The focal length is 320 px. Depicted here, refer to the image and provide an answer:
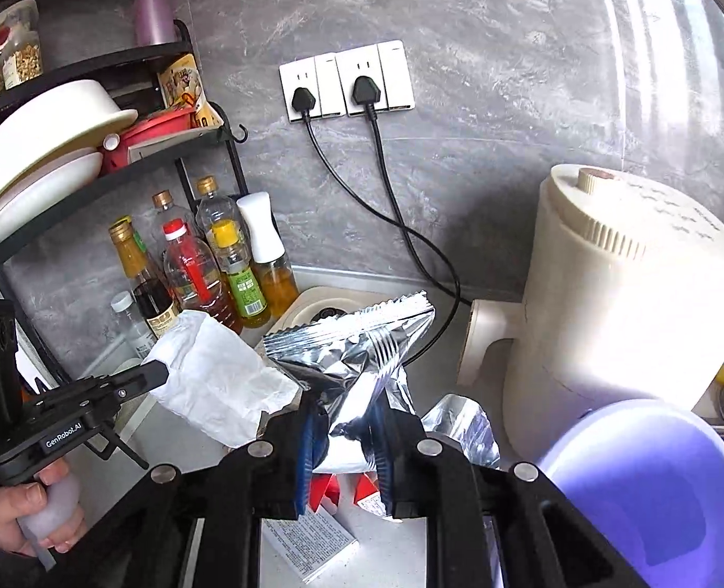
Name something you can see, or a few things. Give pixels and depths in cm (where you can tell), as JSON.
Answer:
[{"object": "silver foil snack bag", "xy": [362, 350]}, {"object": "red wrapper", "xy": [336, 488], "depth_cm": 27.7}, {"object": "cream air fryer", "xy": [618, 302]}, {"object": "dish rack", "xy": [101, 189], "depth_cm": 26.2}, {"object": "printed leaflet", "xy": [309, 538], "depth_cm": 22.6}, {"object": "bin", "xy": [655, 496]}]

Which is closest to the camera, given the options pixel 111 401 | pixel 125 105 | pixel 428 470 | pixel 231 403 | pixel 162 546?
pixel 162 546

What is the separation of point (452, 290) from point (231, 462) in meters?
0.432

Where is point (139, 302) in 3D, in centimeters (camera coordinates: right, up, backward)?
(-33.9, -1.0, -40.8)

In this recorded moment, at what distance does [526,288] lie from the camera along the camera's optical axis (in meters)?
0.291

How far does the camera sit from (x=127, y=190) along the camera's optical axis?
0.433 metres

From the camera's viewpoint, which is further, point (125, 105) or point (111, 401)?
point (125, 105)

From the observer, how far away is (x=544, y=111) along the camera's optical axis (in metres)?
0.278

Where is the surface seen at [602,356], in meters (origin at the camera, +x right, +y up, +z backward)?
(0.159, -0.039, -0.166)

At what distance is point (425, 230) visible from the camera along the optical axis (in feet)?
1.429

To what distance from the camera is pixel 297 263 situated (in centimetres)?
57.1

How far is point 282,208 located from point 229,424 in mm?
386

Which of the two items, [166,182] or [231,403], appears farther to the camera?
[166,182]

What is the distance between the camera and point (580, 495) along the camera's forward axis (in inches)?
6.94

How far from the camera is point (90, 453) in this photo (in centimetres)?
31.6

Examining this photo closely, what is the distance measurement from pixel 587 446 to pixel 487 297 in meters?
0.318

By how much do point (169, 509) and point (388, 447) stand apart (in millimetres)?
59

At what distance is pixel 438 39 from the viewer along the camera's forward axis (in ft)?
0.899
